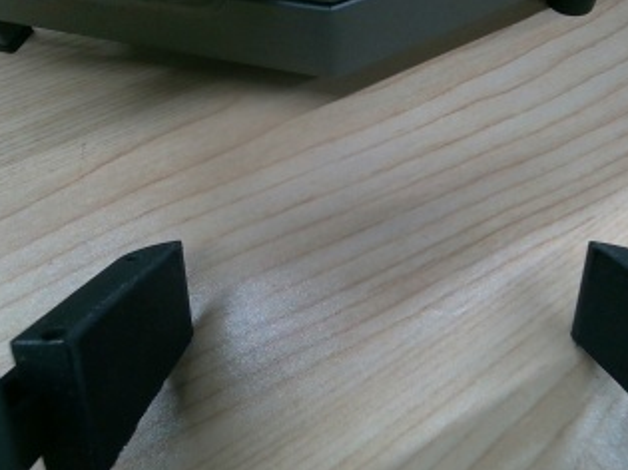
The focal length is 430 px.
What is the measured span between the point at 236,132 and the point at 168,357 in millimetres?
111

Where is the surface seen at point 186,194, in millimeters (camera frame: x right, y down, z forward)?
(-48, -16, 168)

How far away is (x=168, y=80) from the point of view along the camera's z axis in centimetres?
19.8

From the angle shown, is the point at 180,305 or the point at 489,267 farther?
the point at 489,267

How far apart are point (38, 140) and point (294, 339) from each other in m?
0.138

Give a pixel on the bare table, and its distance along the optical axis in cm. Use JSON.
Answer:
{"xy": [363, 243], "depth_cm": 15.4}

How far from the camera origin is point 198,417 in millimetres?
129

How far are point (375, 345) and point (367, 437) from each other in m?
0.027

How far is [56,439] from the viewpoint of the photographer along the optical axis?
69mm

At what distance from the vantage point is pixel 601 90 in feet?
0.602

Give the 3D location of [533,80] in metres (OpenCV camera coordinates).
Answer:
(0.098, -0.069, 0.188)

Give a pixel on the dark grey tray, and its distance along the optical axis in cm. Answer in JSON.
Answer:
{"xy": [314, 34], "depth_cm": 15.8}

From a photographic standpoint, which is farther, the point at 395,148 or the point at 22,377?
the point at 395,148

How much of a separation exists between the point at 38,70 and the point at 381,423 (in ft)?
0.698

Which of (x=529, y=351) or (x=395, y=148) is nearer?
(x=529, y=351)

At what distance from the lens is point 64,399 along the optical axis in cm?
6.7

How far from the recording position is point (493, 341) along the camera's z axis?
135mm

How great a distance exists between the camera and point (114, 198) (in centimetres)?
16.9

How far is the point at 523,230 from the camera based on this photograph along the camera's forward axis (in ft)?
0.502
